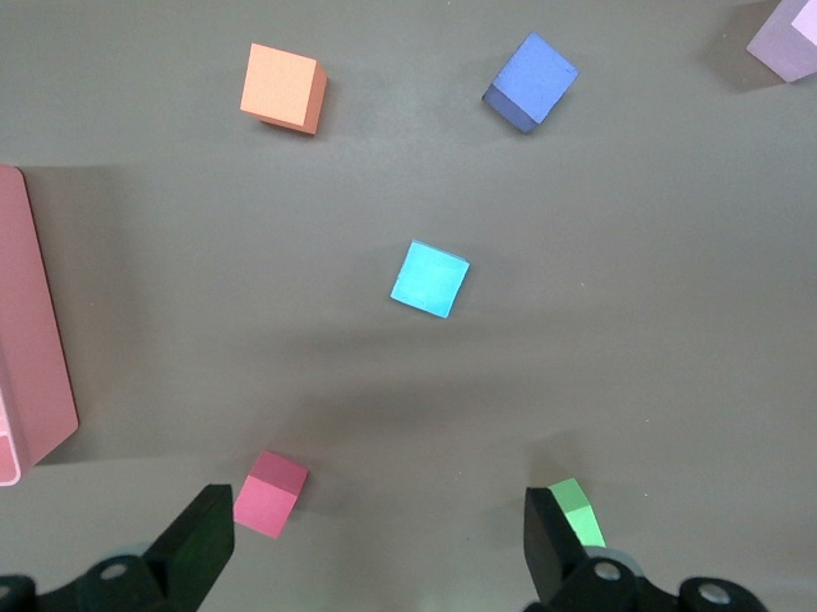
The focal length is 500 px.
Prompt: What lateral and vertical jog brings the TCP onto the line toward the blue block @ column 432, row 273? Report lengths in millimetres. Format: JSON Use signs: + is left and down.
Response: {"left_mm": -29, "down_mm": -71}

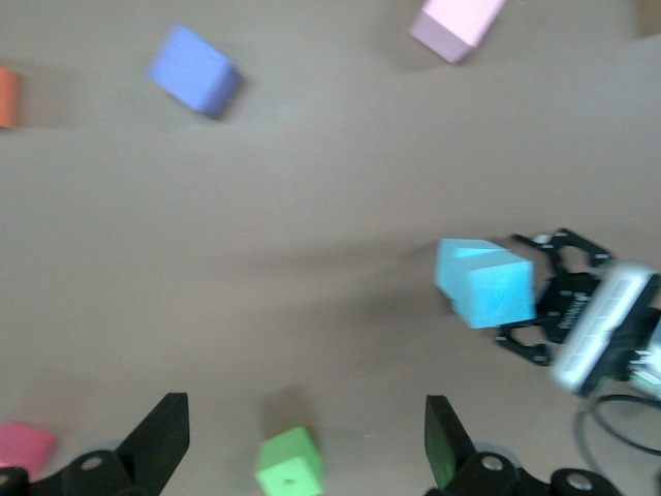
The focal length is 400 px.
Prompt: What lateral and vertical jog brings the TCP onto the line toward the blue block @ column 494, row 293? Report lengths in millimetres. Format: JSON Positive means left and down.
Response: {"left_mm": -165, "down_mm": -3}

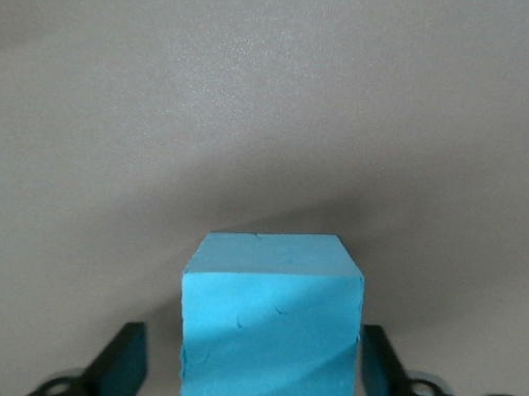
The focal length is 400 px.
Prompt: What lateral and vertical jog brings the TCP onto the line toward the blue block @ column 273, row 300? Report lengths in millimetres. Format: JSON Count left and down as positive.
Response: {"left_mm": -8, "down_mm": -27}

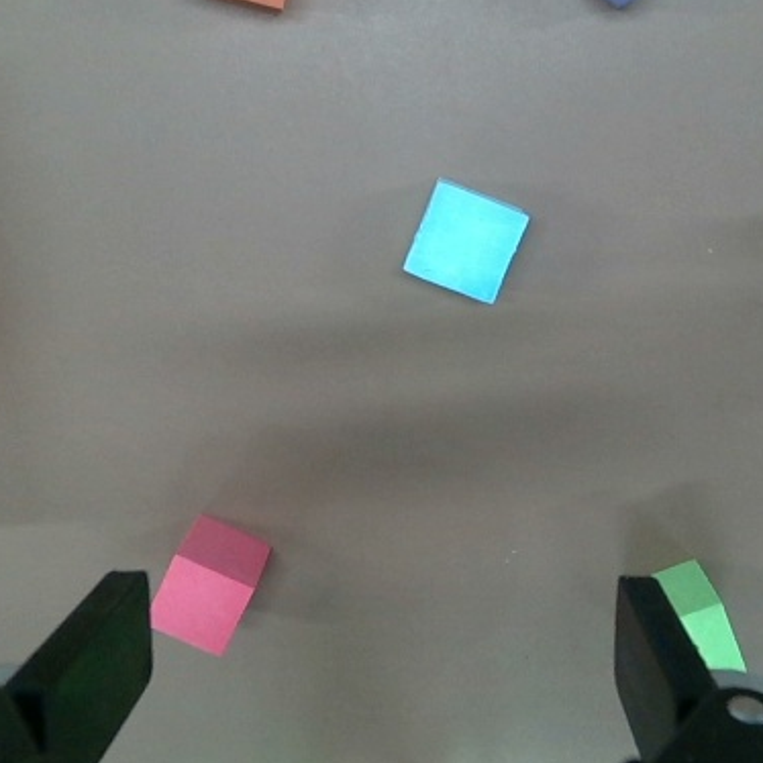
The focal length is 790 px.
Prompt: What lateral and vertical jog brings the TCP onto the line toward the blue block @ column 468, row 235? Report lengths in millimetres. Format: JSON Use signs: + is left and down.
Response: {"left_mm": -29, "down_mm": -70}

